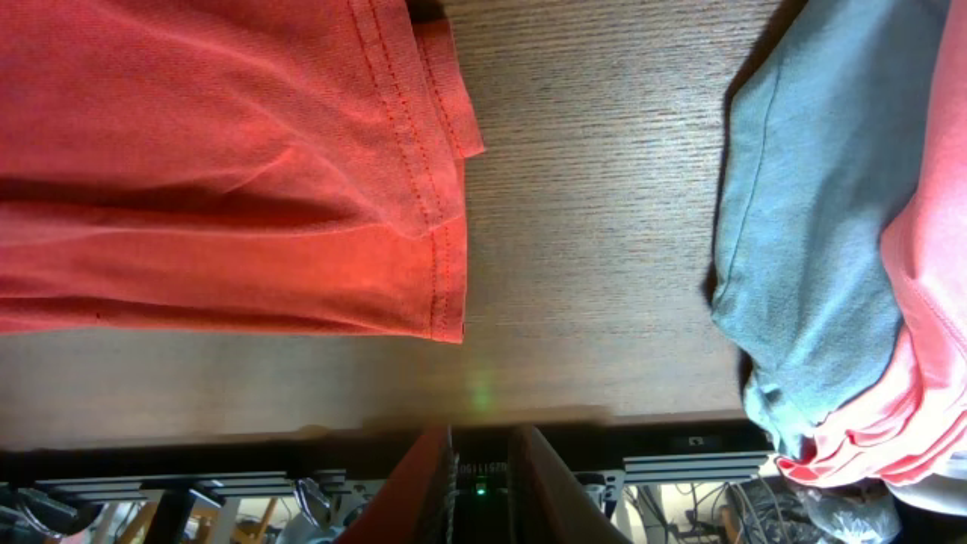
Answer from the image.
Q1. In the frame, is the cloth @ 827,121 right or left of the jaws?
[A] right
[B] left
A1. [A]

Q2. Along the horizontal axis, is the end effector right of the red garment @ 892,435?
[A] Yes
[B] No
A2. [B]

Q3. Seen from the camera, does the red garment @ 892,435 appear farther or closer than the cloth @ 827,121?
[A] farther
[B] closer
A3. [A]

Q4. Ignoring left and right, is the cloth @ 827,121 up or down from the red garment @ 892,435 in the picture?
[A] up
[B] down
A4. [A]

